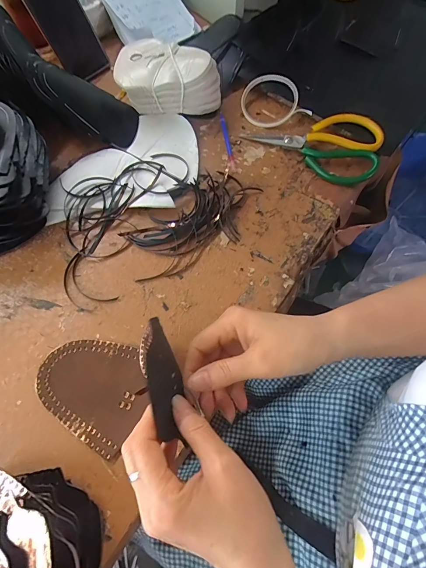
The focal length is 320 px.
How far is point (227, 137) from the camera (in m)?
0.46
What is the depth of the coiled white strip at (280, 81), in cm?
48.9
